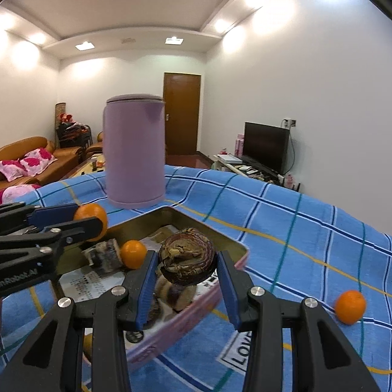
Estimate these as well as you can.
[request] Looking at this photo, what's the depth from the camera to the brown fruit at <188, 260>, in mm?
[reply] About 108 mm from the camera.
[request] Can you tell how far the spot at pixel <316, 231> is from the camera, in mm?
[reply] Estimated at 272 mm.
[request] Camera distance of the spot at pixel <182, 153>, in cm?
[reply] 446.2 cm or so.
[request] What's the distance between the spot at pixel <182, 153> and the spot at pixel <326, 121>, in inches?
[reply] approx 143.1 in
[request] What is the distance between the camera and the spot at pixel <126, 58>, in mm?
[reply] Close to 3170 mm.
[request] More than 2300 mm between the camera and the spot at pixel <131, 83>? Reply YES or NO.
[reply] YES
